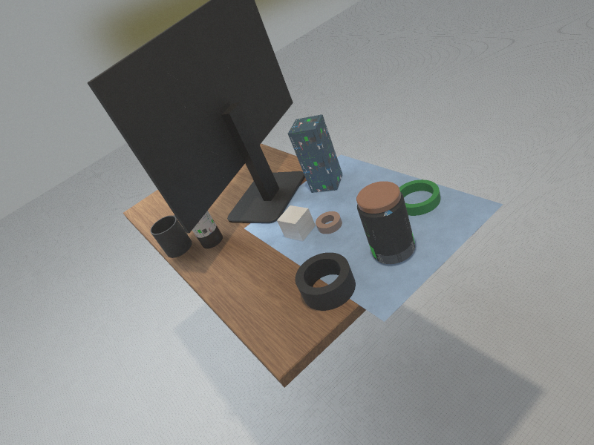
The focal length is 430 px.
[request] Depth of the monitor near (x=204, y=111) from the viewer? [millimetres]
[reply] 996
[request] Depth of point (x=549, y=407) from the viewer? [millimetres]
[reply] 1443
[request] Depth of point (x=413, y=248) from the viewer? [millimetres]
[reply] 868
